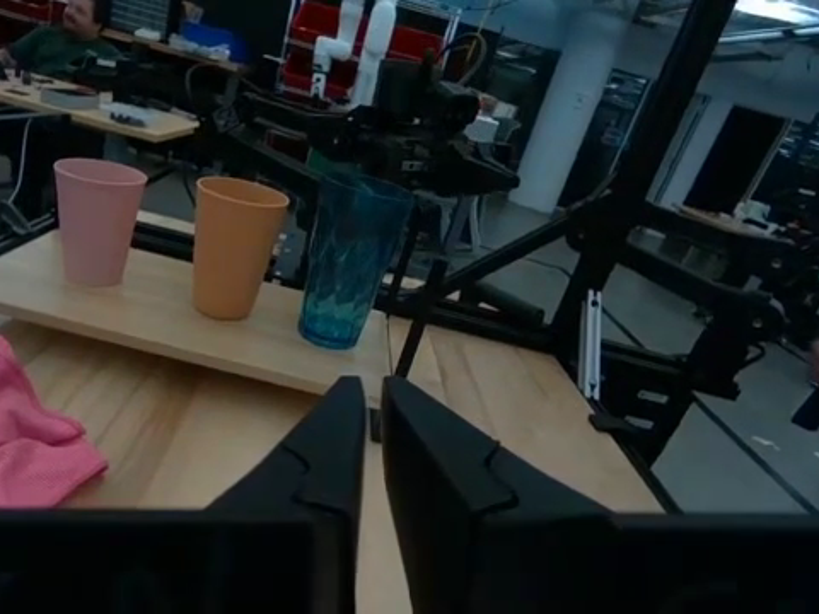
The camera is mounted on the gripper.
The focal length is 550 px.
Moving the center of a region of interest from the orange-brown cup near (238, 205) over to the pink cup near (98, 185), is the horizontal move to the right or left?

left

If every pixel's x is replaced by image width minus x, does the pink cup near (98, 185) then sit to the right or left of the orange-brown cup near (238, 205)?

right

